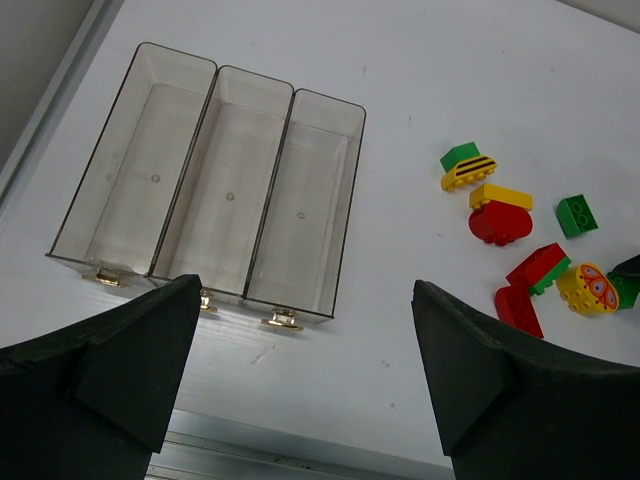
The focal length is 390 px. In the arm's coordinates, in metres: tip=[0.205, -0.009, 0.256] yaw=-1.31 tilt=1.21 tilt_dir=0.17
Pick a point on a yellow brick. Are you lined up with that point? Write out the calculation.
Yellow brick: pixel (487, 192)
Going straight down, the gripper lands at: (257, 338)
Gap right in the picture ≈ 0.249 m
Gap up in the picture ≈ 0.166 m
Picture right, in the arm's axes = (cos(yaw), sin(yaw)) = (cos(-1.31), sin(-1.31)) = (0.258, -0.966)
Picture up, in the arm's axes = (-sin(yaw), cos(yaw)) = (0.966, 0.258)
Move = gap right · picture right + gap up · picture up = 0.249 · (0.258, -0.966) + 0.166 · (0.966, 0.258) = (0.225, -0.198) m
New position = tip + move = (0.205, -0.009) + (0.225, -0.198) = (0.430, -0.207) m
Distance to move = √(0.225² + (-0.198)²) = 0.300 m
Lined up (within 0.02 m)? 0.300 ≥ 0.02, so no
